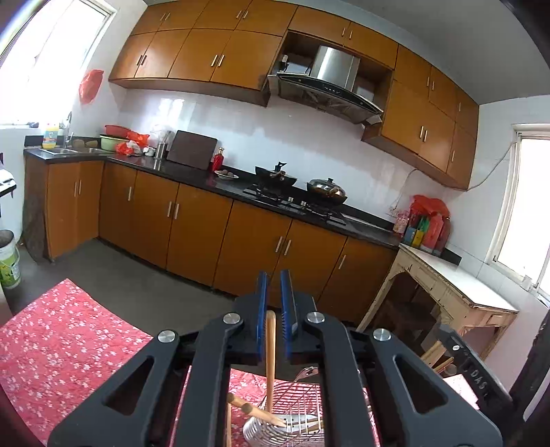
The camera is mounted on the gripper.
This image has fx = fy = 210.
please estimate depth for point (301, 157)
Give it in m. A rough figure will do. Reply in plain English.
Close to 1.7 m.
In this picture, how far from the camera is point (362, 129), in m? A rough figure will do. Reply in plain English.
I'd estimate 1.7 m.
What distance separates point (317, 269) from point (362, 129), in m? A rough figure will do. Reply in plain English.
I'd say 1.3 m.
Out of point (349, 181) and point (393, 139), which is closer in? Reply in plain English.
Point (393, 139) is closer to the camera.
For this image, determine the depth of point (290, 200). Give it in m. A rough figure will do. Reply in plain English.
It's 1.4 m away.
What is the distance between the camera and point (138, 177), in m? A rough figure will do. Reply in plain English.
About 1.2 m from the camera.
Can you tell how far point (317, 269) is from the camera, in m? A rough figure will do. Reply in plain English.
It's roughly 1.4 m from the lens.
